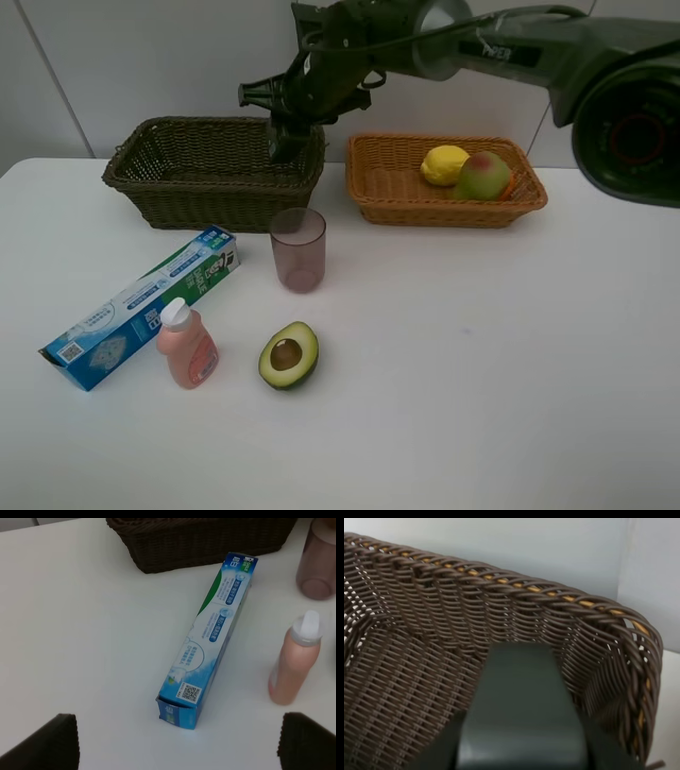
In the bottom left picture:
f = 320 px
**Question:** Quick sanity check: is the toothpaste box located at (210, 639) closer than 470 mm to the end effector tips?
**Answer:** Yes

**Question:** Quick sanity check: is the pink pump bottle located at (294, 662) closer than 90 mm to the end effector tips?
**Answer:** No

